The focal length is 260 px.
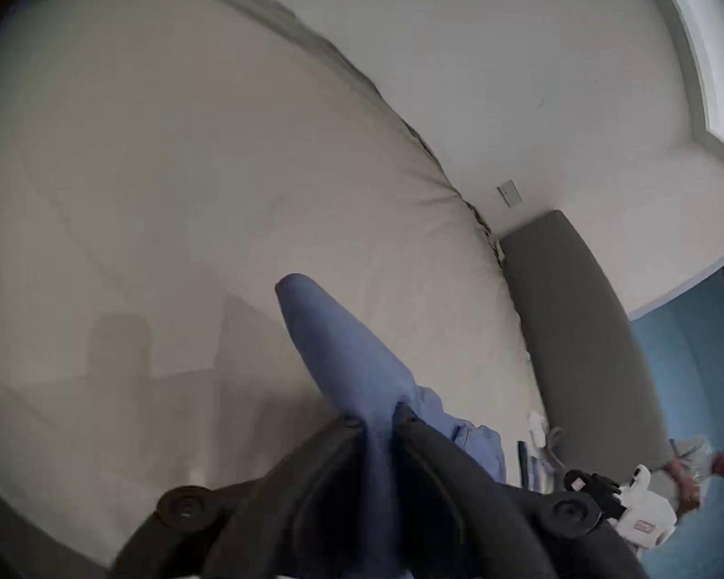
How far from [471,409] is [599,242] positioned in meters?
1.37

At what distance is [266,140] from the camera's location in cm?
31.4

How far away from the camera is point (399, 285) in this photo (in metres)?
0.41

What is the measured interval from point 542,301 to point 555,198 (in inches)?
27.81

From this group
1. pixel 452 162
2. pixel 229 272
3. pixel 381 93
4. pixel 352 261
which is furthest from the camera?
pixel 452 162

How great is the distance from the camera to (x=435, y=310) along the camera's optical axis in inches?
18.43

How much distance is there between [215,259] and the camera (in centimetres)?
20.6

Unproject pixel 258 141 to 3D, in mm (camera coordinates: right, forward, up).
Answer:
(-142, 300, 196)

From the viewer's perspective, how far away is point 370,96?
2.898 ft

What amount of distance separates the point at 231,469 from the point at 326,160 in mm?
432

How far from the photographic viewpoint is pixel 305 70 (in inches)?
20.59

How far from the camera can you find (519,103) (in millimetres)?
922

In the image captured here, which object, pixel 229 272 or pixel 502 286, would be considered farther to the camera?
pixel 502 286

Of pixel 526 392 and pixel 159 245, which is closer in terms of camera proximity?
pixel 159 245

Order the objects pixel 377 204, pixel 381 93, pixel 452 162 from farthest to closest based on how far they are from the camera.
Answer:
pixel 452 162
pixel 381 93
pixel 377 204

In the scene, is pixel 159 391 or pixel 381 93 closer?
pixel 159 391

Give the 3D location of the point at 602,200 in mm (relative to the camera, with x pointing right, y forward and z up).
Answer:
(1539, 1153, 592)

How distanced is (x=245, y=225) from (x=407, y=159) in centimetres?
72.5

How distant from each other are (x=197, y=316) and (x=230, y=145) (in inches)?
8.35

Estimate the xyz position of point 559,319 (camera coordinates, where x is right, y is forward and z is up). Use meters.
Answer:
(0.898, 0.972, -0.138)

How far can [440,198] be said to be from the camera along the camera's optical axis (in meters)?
0.90

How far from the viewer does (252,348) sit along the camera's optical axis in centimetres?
19.9

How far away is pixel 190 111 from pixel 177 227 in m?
0.17
